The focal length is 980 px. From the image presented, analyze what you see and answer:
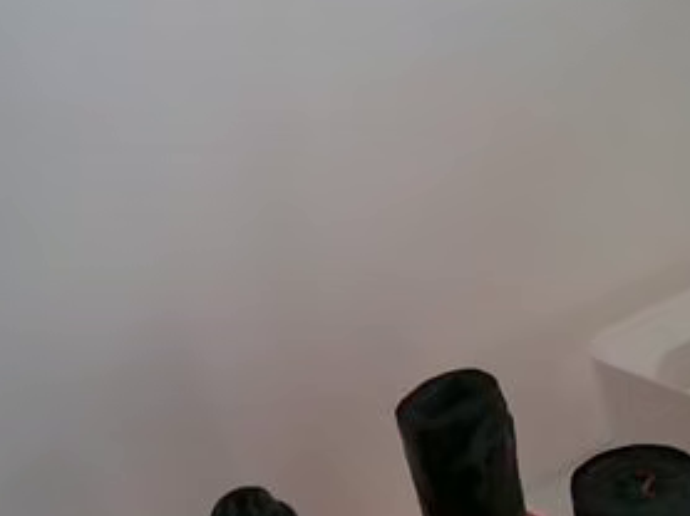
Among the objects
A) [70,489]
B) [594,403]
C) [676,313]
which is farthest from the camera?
[594,403]

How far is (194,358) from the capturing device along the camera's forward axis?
19.55 inches

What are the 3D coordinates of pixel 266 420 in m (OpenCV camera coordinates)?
(-0.041, 0.087, 0.520)

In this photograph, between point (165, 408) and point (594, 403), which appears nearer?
point (165, 408)

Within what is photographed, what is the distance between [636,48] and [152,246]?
0.319m

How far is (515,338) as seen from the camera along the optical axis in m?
0.591

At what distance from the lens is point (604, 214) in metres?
0.610

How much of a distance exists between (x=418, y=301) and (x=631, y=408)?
13.5 centimetres

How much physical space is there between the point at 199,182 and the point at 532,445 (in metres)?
0.275

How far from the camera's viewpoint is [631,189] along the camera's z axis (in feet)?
2.021

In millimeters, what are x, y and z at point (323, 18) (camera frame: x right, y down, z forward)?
(-10, -118, 504)

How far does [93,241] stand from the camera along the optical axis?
466mm

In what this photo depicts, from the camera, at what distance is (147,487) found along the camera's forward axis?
494 millimetres

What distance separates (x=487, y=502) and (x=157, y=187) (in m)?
0.218

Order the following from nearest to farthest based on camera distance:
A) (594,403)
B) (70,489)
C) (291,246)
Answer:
(70,489) → (291,246) → (594,403)

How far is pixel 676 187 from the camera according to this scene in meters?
0.634

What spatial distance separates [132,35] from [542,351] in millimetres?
304

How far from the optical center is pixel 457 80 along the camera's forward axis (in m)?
0.545

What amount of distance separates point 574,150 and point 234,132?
0.215 meters

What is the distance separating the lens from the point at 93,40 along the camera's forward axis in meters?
0.454

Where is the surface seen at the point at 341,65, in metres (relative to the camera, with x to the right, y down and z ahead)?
(-0.001, -0.096, 0.512)

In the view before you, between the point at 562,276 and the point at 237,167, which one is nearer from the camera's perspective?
the point at 237,167

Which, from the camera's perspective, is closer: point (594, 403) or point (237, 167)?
point (237, 167)
